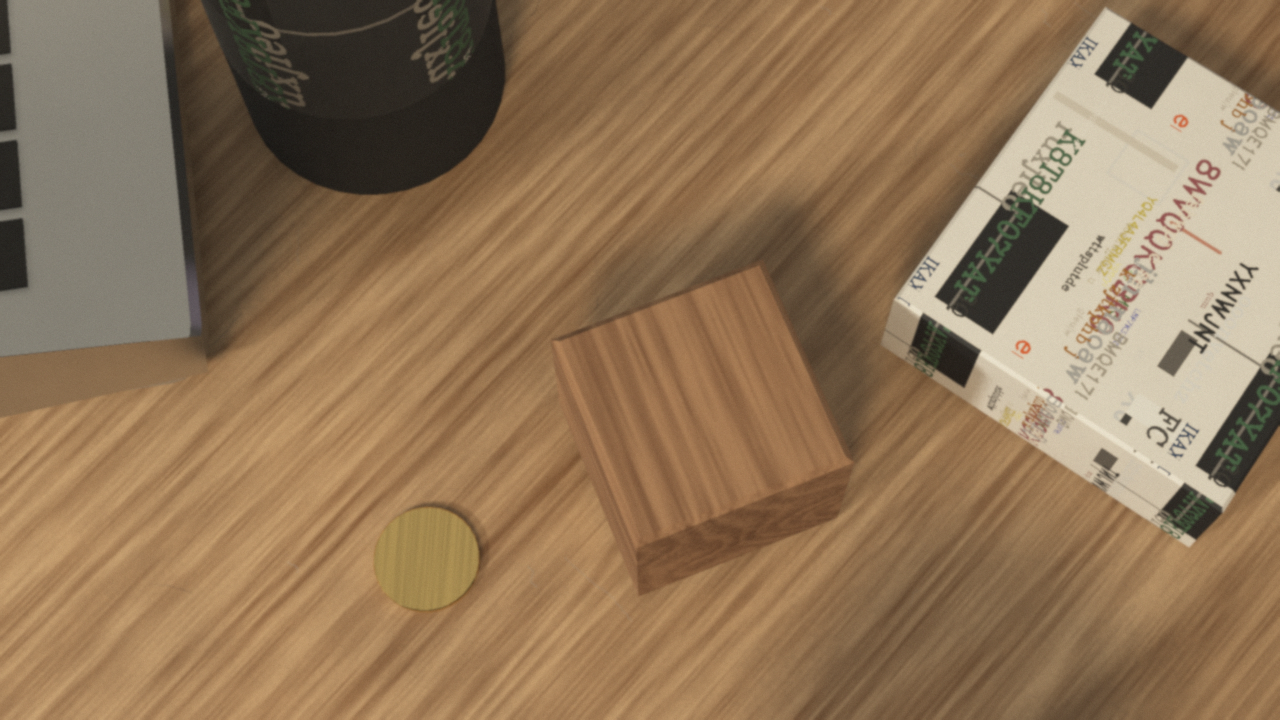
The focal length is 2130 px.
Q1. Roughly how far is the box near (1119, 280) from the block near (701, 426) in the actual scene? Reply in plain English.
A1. The real-world distance between the box near (1119, 280) and the block near (701, 426) is approximately 9.5 centimeters.

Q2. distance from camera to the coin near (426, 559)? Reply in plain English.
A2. The depth of the coin near (426, 559) is 45.0 centimeters.

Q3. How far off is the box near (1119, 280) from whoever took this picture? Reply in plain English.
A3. The distance between the lens and the box near (1119, 280) is 43.9 centimeters.

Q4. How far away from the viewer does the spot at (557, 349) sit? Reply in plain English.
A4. The range from the camera to the spot at (557, 349) is 42.0 centimeters.

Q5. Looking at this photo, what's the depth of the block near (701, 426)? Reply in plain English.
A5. The range from the camera to the block near (701, 426) is 41.3 centimeters.

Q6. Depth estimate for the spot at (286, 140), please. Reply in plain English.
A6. The estimated depth of the spot at (286, 140) from the camera is 46.2 centimeters.

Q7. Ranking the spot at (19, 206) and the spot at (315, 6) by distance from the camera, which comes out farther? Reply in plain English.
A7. For the spot at (19, 206) versus the spot at (315, 6), the deeper object is the spot at (19, 206).

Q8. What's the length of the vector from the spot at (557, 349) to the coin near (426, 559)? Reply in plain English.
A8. The spot at (557, 349) and the coin near (426, 559) are 6.1 centimeters apart.

